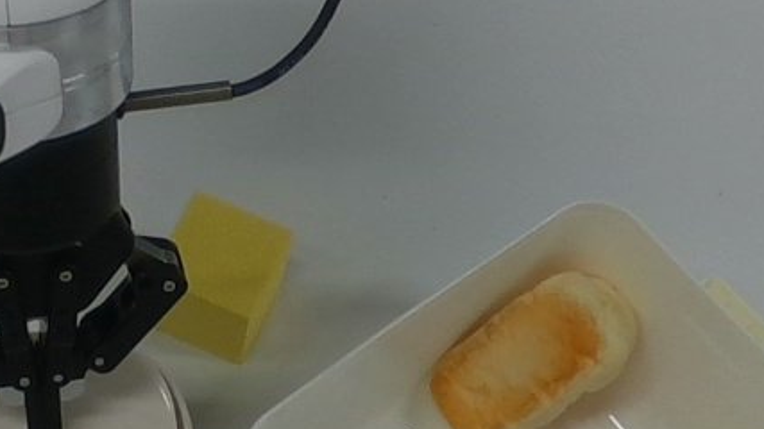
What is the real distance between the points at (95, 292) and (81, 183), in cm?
7.4
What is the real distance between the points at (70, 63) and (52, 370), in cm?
16.9
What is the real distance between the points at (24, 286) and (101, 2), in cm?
14.3
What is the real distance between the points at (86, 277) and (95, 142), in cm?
7.7
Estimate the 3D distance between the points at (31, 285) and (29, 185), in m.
0.07
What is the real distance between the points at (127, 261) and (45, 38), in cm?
13.8
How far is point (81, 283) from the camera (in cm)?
64.8
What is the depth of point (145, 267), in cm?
65.6
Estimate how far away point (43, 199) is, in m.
0.59
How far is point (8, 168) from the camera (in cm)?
57.6
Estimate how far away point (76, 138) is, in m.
0.59
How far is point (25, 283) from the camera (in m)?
0.64
